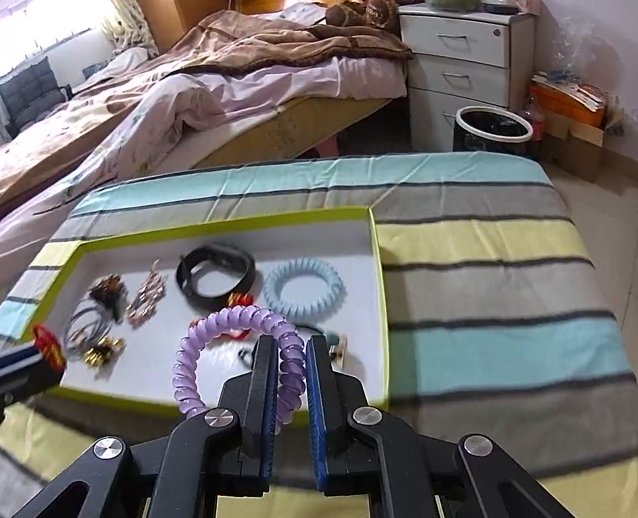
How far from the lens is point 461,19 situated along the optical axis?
855 mm

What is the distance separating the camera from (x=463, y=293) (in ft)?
0.75

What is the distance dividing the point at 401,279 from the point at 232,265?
0.415 feet

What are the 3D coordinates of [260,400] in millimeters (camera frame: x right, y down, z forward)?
(-14, 35, 84)

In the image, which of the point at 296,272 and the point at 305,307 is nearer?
the point at 305,307

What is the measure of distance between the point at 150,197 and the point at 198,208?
8.7 cm

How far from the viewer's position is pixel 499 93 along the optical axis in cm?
95.6

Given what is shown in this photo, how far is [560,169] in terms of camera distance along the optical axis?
44.70 inches

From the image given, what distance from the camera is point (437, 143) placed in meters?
1.25

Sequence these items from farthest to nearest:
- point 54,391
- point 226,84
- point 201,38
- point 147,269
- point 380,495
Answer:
1. point 201,38
2. point 226,84
3. point 147,269
4. point 54,391
5. point 380,495

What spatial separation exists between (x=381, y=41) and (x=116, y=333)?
1201mm

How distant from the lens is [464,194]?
302mm

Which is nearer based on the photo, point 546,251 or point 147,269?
point 546,251

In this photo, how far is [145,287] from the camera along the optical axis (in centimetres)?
27.2

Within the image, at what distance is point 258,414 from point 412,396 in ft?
0.43

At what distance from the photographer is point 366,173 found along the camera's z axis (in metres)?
0.35

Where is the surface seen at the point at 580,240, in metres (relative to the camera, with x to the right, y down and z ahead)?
(0.222, -0.015, 0.245)

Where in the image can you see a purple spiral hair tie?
(232,332)
